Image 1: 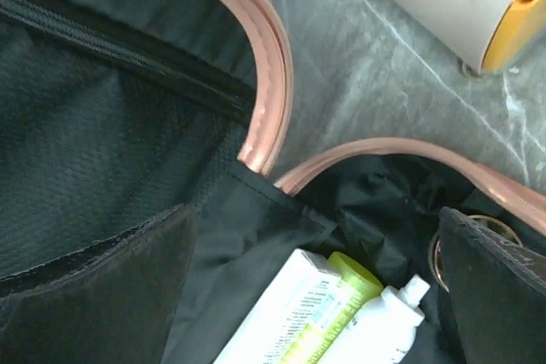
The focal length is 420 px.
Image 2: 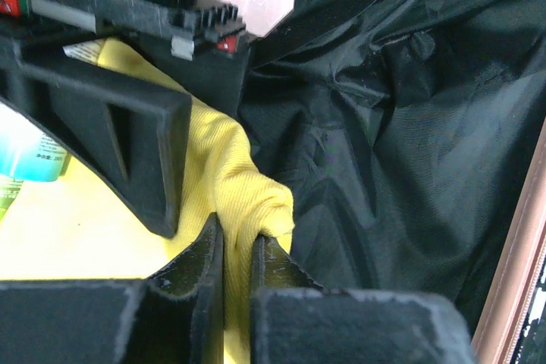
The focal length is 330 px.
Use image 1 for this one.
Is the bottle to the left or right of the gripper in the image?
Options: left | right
right
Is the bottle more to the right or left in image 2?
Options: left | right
left
